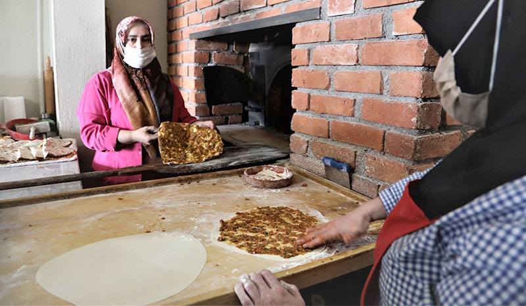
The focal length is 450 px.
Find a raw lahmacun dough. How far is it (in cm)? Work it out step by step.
Position in the image: (265, 233)
Opposite edges: (210, 233), (323, 248)
Span in pixels = √((323 − 210)² + (248 − 233)²) = 114 px
Physical span ≈ 34.9 cm
Distance from the camera = focal length × physical span ÷ span in pixels = 450 × 34.9 ÷ 114 = 137.8 cm
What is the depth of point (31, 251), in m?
1.259
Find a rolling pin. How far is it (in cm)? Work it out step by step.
Position in the image: (48, 87)
Opposite edges: (47, 56), (50, 113)
Span in pixels = √((50 − 47)² + (113 − 56)²) = 57 px
Physical span ≈ 35.2 cm
Distance from the camera = focal length × physical span ÷ span in pixels = 450 × 35.2 ÷ 57 = 277.9 cm
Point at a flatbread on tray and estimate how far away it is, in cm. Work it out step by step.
Position in the image: (187, 143)
Opposite edges: (158, 141), (222, 145)
Span in pixels = √((222 − 158)² + (145 − 141)²) = 64 px
Physical span ≈ 28.4 cm
Distance from the camera = focal length × physical span ÷ span in pixels = 450 × 28.4 ÷ 64 = 199.7 cm
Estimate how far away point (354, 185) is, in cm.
168.3
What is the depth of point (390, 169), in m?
1.523
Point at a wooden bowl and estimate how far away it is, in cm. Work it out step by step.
Position in the image: (268, 181)
Opposite edges: (244, 176), (291, 177)
Span in pixels = √((291 − 244)² + (177 − 176)²) = 47 px
Physical span ≈ 17.7 cm
Distance from the camera = focal length × physical span ÷ span in pixels = 450 × 17.7 ÷ 47 = 169.5 cm
